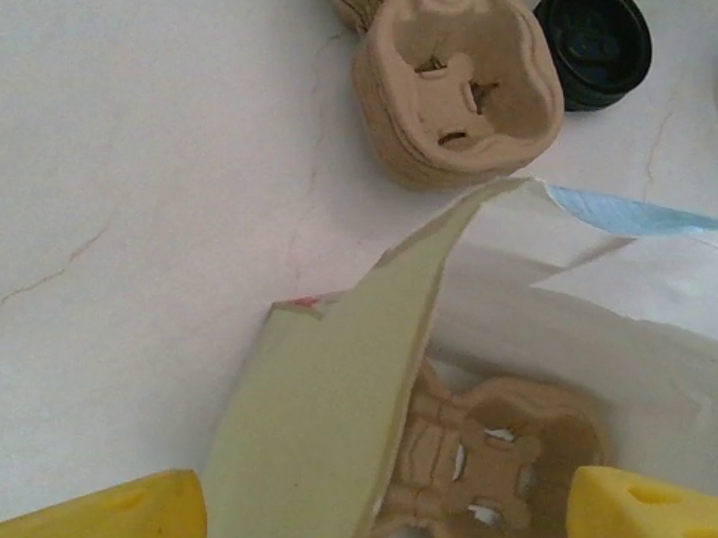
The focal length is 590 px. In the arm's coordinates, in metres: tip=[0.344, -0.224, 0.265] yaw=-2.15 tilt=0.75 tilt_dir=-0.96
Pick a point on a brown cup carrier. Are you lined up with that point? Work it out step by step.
Brown cup carrier: at (453, 69)
Where the gripper would land if it went straight down: (241, 444)
Gap right in the image ~ 0.114 m
Gap up in the image ~ 0.220 m
Image right, in the arm's axes = (cos(yaw), sin(yaw)) = (cos(-2.15), sin(-2.15)) = (-0.547, -0.837)
Image up, in the arm's axes = (-sin(yaw), cos(yaw)) = (0.837, -0.547)
Move = gap right * image right + gap up * image up = 0.114 * (-0.547, -0.837) + 0.220 * (0.837, -0.547) = (0.122, -0.216) m
Target = tip + move = (0.344, -0.224) + (0.122, -0.216) = (0.466, -0.440) m
Distance to move = sqrt(0.122**2 + (-0.216)**2) = 0.248 m
Lined up (within 0.02 m)? 0.248 >= 0.02, so no
